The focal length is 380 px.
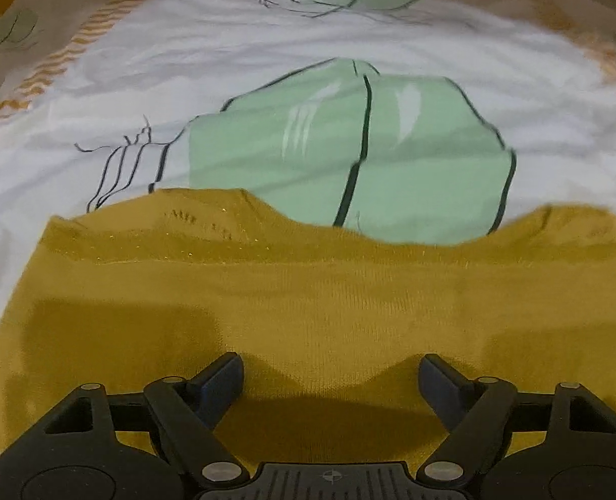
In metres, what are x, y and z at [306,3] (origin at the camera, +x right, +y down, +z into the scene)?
(-0.007, -0.360, 0.464)

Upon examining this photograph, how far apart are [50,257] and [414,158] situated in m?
0.219

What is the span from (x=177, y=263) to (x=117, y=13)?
578 millimetres

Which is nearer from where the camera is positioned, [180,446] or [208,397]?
[180,446]

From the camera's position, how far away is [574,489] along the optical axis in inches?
1.69

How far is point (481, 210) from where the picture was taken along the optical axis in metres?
0.197

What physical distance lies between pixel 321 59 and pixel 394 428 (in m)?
0.298

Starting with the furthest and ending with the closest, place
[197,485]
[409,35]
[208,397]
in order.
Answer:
[409,35]
[208,397]
[197,485]

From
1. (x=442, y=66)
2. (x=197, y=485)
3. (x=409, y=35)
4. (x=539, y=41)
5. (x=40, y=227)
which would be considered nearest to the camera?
(x=197, y=485)

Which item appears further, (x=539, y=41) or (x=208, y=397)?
(x=539, y=41)

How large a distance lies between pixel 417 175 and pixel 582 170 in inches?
5.28

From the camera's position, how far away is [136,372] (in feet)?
0.444

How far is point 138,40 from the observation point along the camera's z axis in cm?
41.0

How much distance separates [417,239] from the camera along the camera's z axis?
0.619ft

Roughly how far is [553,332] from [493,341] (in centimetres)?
3.2

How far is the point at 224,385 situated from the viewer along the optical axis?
119 millimetres

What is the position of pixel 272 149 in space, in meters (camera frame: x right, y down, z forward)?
(-0.023, -0.064, 0.234)

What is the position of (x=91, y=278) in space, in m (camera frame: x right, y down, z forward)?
(-0.108, 0.013, 0.164)

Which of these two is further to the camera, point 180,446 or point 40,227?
point 40,227

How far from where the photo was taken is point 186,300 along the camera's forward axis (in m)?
0.159

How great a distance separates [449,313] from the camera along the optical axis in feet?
0.497

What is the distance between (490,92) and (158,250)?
28.4cm

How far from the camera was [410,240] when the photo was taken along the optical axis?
7.41 inches
